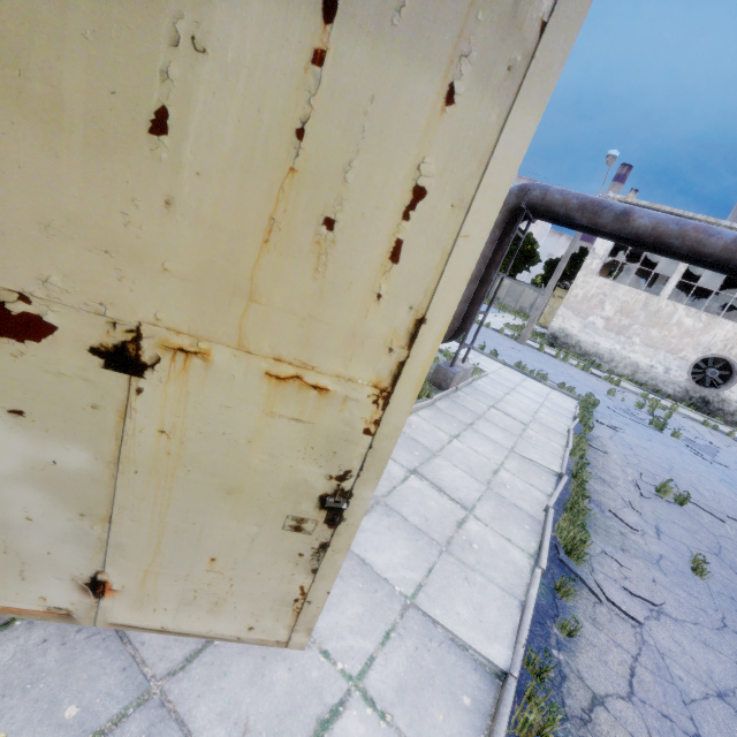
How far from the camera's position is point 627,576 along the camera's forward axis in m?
5.29

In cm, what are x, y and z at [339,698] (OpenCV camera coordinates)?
(-22, 248, 277)

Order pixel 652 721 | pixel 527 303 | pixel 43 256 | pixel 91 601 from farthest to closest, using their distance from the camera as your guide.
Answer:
pixel 527 303 → pixel 652 721 → pixel 91 601 → pixel 43 256

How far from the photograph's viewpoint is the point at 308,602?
240 cm

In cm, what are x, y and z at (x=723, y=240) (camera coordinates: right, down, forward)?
(646, -234, 670)

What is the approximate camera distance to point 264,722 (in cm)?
250

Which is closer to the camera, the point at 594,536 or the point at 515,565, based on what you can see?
the point at 515,565

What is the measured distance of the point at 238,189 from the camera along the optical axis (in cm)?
145

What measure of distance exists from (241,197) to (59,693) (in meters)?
3.15

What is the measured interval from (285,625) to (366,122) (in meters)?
2.92

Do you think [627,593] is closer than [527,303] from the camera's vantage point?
Yes

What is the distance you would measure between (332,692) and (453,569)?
1946 millimetres

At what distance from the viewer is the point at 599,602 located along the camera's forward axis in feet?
15.3

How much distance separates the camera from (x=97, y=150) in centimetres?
136

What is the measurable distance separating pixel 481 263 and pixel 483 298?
0.87 meters

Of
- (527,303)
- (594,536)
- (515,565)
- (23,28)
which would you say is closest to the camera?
(23,28)

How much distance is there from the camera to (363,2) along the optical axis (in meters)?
1.27

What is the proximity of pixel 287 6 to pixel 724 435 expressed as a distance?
25.3 m

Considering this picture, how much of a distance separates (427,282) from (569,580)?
4587mm

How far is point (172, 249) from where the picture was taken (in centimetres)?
151

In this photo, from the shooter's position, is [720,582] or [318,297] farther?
[720,582]

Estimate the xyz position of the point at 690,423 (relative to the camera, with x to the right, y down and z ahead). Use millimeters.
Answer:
(15968, 2714, 18281)

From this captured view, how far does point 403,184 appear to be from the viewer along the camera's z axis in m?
1.50
